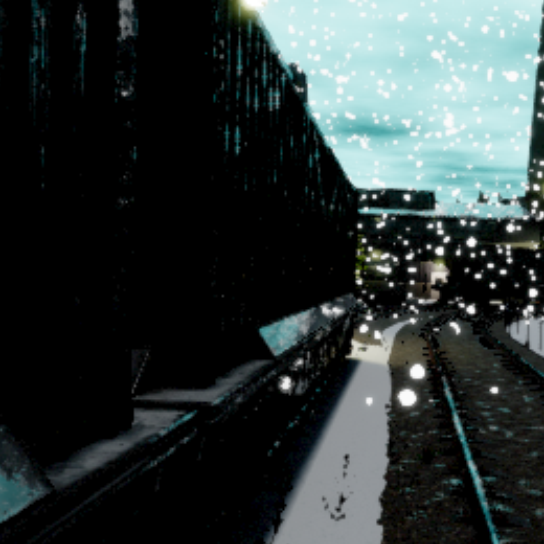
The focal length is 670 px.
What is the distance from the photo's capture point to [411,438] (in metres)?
8.74

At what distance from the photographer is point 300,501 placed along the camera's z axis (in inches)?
244

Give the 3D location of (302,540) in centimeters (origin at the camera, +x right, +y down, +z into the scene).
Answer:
(27, 217, 531)

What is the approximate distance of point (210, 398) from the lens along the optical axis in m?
3.82

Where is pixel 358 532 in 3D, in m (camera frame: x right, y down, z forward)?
(0.77, 2.25, 5.61)

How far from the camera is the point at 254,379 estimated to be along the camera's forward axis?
4599mm

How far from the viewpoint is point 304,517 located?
5776mm

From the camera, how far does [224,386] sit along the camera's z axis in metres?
4.23

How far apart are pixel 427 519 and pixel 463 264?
39.5 metres

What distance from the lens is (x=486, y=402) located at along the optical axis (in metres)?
11.0

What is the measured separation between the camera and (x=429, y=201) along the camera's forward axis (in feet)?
207

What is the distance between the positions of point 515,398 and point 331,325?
4.36 metres

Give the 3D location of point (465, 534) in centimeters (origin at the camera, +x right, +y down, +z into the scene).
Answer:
(163, 222, 531)

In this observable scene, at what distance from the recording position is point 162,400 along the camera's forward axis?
376 cm
